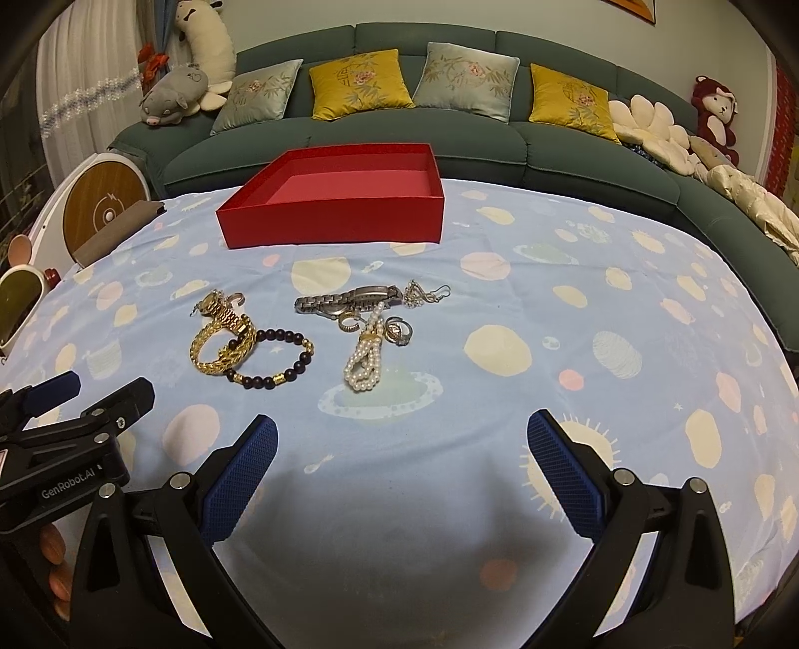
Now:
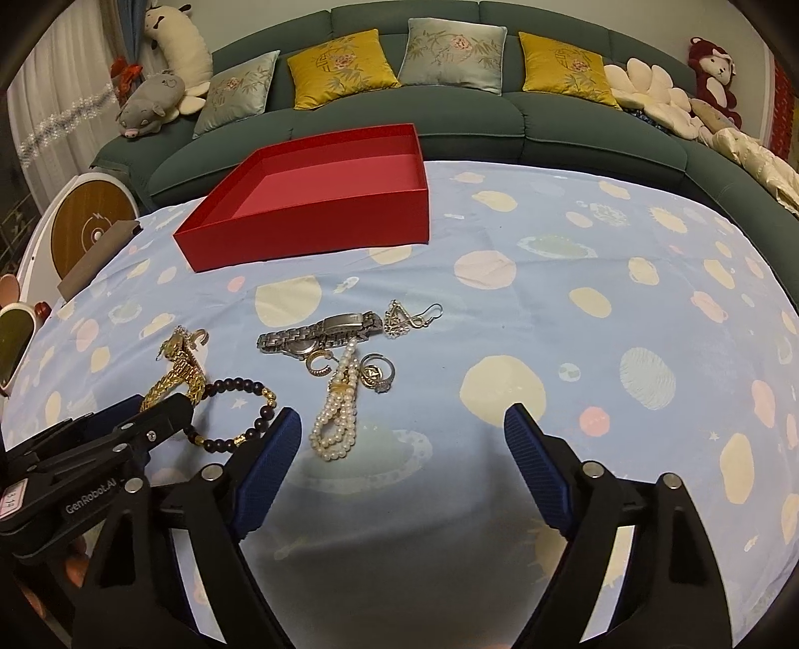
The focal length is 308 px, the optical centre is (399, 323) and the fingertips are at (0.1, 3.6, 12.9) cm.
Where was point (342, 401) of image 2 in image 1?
[371, 347]
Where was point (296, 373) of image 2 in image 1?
[329, 328]
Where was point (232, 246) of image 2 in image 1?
[268, 229]
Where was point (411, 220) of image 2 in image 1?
[427, 222]
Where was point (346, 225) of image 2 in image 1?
[370, 221]
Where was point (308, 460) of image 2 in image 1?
[339, 392]
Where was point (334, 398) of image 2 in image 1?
[365, 344]
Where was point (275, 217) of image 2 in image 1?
[309, 207]
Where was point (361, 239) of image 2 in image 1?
[383, 234]
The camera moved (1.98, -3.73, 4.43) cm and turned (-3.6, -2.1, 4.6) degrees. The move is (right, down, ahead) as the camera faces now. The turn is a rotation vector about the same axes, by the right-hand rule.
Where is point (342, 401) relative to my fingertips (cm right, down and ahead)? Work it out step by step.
Same point in image 1: (371, 347)
Lens distortion: small
Corrected for the turn = (371, 347) rotated by (3.6, 2.1, -4.6) degrees = (384, 329)
Parallax in y = 329 − 401 = -72 px
Pixels from centre = 329 − 323 = 6 px
Depth = (focal length × move down − pixels from centre × move ahead) ÷ parallax = (308 × (-3.73) − 6 × 4.43) ÷ (-72) = (-1148.84 − 26.58) ÷ (-72) = -1175.42 ÷ (-72) = 16.3 cm
Right of the camera ≈ -3.2 cm
Down from the camera ≈ 4.3 cm
From the fingertips = (right, down, depth) − fingertips = (-3.2, 4.3, 16.3) − (0.1, 3.6, 12.9) = (-3.3, 0.7, 3.4) cm
Between the fingers? no
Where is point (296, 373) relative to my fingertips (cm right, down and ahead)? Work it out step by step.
Same point in image 1: (329, 328)
Lens distortion: small
Corrected for the turn = (329, 328) rotated by (3.6, 2.1, -4.6) degrees = (341, 314)
Parallax in y = 314 − 373 = -59 px
Pixels from centre = 314 − 323 = -9 px
Depth = (focal length × move down − pixels from centre × move ahead) ÷ parallax = (308 × (-3.73) − (-9) × 4.43) ÷ (-59) = (-1148.84 − (-39.87)) ÷ (-59) = -1108.97 ÷ (-59) = 18.8 cm
Right of the camera ≈ -6.6 cm
Down from the camera ≈ 3.2 cm
From the fingertips = (right, down, depth) − fingertips = (-6.6, 3.2, 18.8) − (0.1, 3.6, 12.9) = (-6.7, -0.4, 5.9) cm
Between the fingers? no
